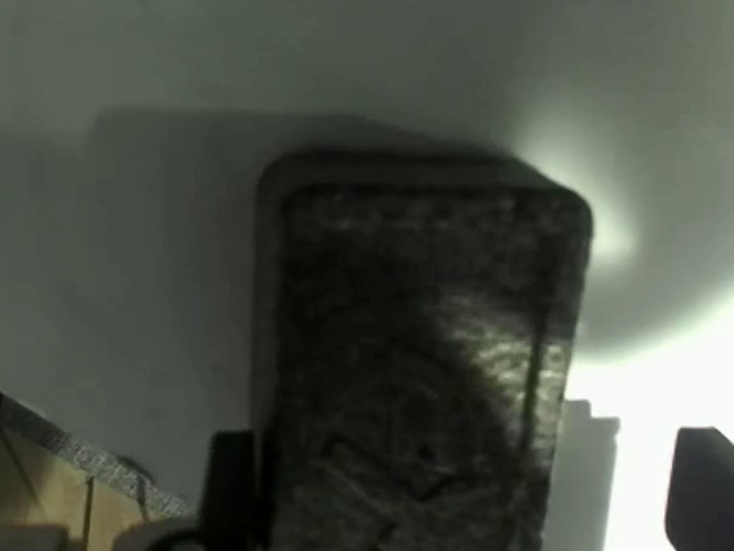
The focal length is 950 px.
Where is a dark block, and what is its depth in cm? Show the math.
Pixel: (419, 351)
Edges: (254, 386), (558, 432)
Size in the image = sqrt((558 - 254)^2 + (432 - 386)^2) = 307 px
True size ≈ 5.1 cm
Depth = focal length * true size / size in the image = 950 * 5.1 / 307 = 15.8 cm
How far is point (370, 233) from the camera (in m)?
0.144
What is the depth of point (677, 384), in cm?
18.9
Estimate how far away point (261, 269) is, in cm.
15.6
